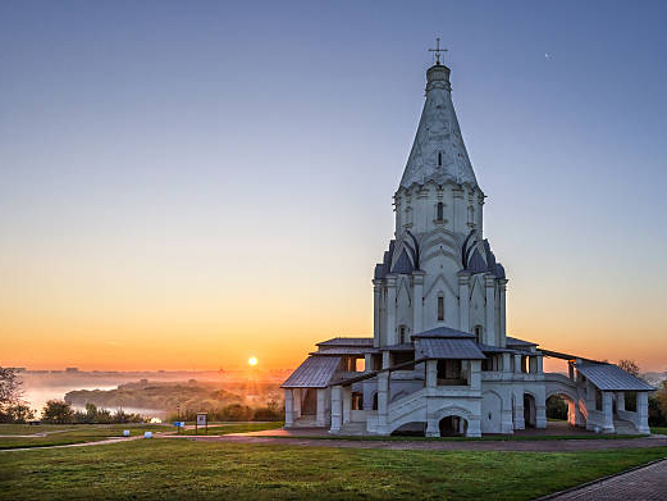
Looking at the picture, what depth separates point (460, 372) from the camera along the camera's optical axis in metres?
38.3

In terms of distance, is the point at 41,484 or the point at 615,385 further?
the point at 615,385

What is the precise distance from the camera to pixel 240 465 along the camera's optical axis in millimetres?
19399

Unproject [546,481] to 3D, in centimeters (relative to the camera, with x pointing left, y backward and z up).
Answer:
(-608, -1644, -659)

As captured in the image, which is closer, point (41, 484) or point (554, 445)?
point (41, 484)

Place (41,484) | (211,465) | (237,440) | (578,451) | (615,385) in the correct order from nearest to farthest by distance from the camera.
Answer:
(41,484), (211,465), (578,451), (237,440), (615,385)

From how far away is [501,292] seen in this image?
137 ft

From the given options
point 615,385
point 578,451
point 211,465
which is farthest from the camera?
point 615,385

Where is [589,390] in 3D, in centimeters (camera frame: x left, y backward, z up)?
(-1616, -3615, -880)

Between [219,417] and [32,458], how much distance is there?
2611 centimetres

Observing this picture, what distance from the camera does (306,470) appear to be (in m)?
18.3

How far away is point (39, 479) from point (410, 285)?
90.7ft

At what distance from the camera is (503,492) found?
14.9 metres

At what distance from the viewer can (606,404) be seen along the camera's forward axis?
33685mm

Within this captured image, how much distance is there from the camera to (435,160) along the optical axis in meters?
41.9

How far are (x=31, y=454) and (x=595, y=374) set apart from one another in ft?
101

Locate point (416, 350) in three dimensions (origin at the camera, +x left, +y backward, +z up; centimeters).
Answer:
(-514, -3566, -615)

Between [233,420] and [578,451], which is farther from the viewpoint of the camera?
[233,420]

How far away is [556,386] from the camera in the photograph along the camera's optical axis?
3740 cm

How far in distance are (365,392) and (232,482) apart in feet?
75.0

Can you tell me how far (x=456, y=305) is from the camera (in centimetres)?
3933

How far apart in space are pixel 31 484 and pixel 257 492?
6.25 metres

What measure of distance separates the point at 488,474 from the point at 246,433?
18271 millimetres
